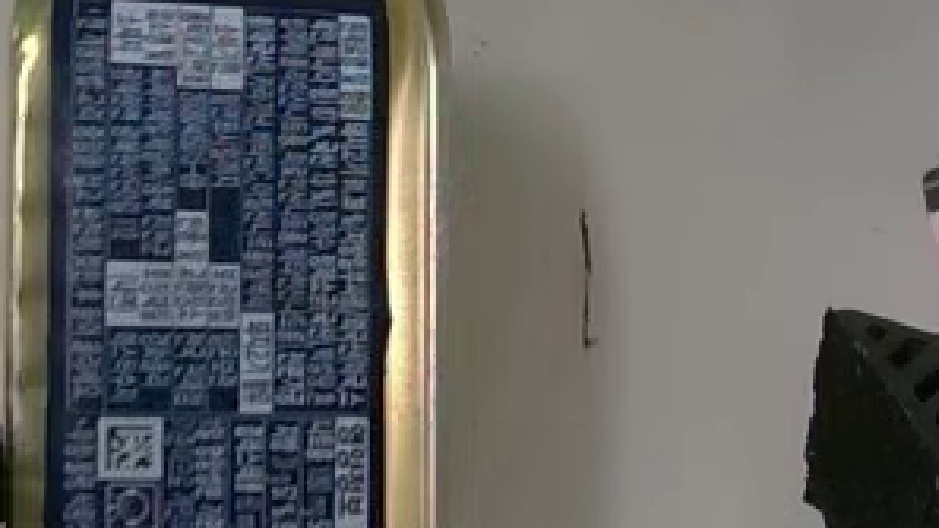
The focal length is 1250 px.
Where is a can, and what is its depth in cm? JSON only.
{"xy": [232, 140], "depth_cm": 14.5}
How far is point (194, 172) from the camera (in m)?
0.144
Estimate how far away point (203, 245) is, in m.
0.144
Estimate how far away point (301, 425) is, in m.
0.147
